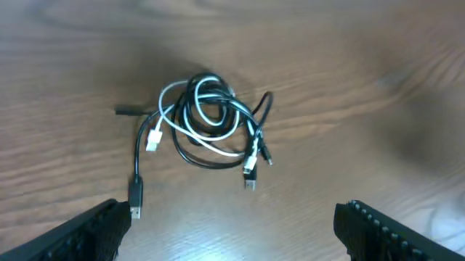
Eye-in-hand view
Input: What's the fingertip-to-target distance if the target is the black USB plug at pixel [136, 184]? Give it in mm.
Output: 206 mm
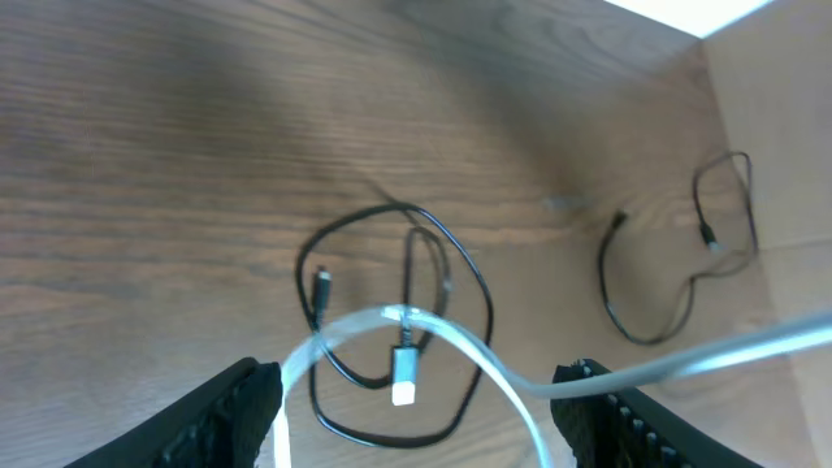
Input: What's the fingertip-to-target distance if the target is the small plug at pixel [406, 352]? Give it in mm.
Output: 249 mm
